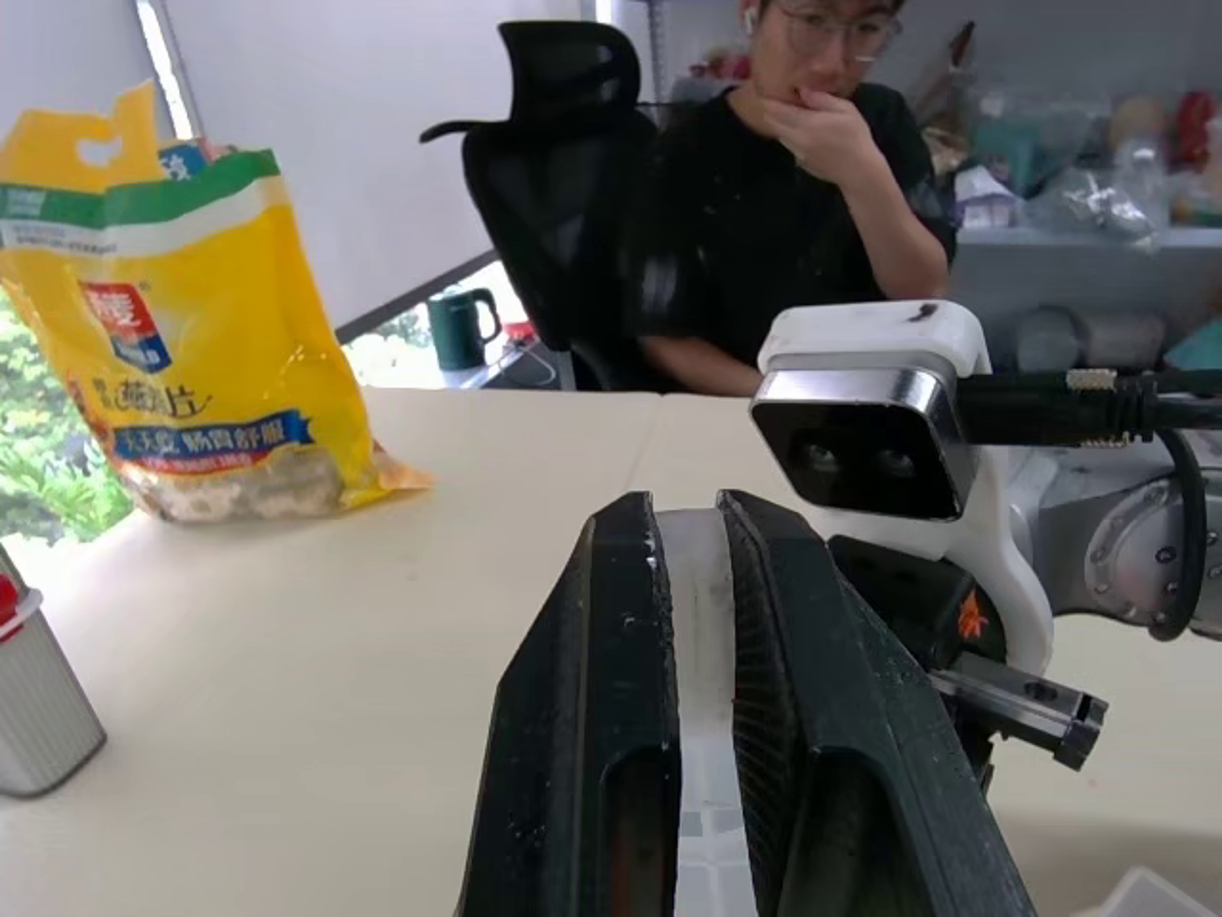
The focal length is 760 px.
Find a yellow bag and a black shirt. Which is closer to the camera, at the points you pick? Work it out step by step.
Yellow bag: pixel (167, 297), depth ≈ 44.9 cm
Black shirt: pixel (739, 239), depth ≈ 96.4 cm
Comparison: 44.9 < 96.4
Closer: yellow bag
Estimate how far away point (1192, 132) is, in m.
1.283
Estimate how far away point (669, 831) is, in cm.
6.1
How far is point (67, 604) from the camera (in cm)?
48.7
